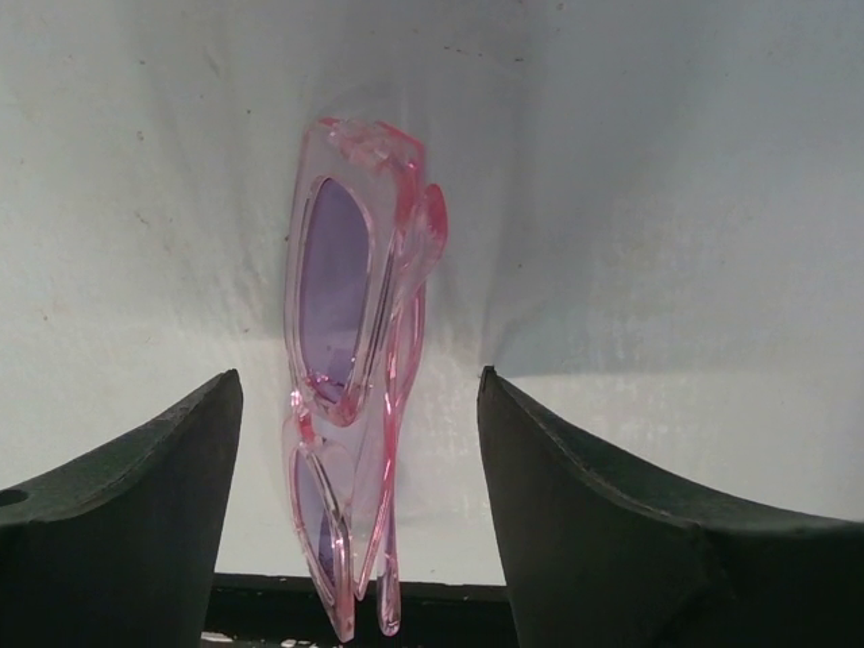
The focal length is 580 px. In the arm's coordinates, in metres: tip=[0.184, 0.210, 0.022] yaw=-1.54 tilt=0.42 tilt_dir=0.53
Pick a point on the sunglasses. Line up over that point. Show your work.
Sunglasses: pixel (353, 297)
Spot straight below the gripper: (366, 366)
Offset right in the image ≈ -0.004 m
Offset up in the image ≈ 0.020 m
Image right, in the arm's axes = (cos(yaw), sin(yaw)) = (cos(-1.54), sin(-1.54)) = (0.031, -1.000)
Image up, in the arm's axes = (-sin(yaw), cos(yaw)) = (1.000, 0.031)
Move = offset right × image right + offset up × image up = -0.004 × (0.031, -1.000) + 0.020 × (1.000, 0.031) = (0.020, 0.005) m
New position = tip + move = (0.184, 0.210) + (0.020, 0.005) = (0.204, 0.215) m
Distance to move = √(0.020² + 0.005²) = 0.021 m
Lined up before the move (within 0.02 m)? 0.021 ≥ 0.02, so no
